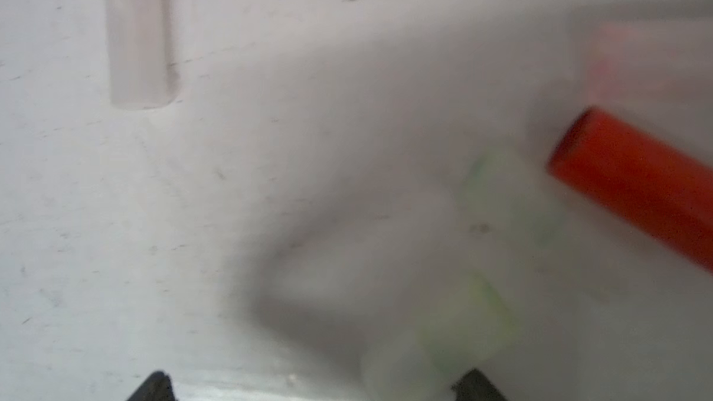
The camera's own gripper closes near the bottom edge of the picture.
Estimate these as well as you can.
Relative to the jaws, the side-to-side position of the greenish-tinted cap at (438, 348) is three centimetres to the right.
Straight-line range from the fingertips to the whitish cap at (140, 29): eleven centimetres.
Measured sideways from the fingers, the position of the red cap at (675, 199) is seven centimetres to the right.
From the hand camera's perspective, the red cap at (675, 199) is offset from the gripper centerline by five centimetres up.
